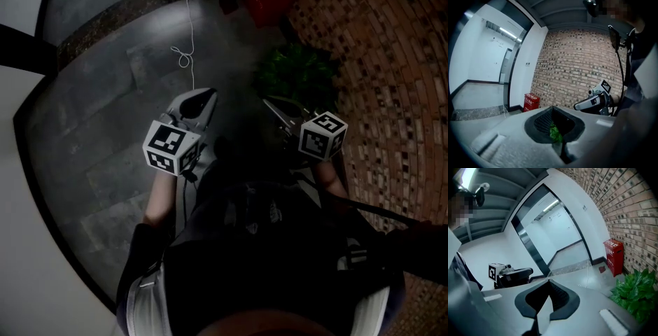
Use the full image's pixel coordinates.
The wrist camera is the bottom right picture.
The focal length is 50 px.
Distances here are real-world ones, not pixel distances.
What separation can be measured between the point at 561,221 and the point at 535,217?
2014 millimetres

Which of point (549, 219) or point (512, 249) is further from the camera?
point (549, 219)

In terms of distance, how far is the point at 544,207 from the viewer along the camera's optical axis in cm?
220.3

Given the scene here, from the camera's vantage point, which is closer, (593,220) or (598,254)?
(593,220)

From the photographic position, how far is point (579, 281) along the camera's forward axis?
1.09 meters

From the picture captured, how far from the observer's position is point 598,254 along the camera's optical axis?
3.780 feet

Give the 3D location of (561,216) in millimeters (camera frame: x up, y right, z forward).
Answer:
(2666, 691, 3654)

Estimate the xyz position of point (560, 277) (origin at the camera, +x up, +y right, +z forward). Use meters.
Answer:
(-0.803, 0.256, 1.617)

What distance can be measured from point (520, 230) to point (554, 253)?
287.5cm

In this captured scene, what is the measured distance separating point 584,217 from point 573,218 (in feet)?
0.82

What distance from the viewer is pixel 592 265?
129.0 centimetres

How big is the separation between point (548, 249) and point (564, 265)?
5.963ft

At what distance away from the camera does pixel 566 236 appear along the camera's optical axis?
406.3 centimetres

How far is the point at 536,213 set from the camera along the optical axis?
2.32 metres

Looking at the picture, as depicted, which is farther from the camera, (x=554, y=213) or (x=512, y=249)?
(x=554, y=213)

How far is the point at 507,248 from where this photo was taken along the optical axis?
188.7 cm

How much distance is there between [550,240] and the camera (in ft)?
14.64

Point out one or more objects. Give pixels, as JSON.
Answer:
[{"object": "red box", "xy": [613, 256]}, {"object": "green potted plant", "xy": [634, 291]}]
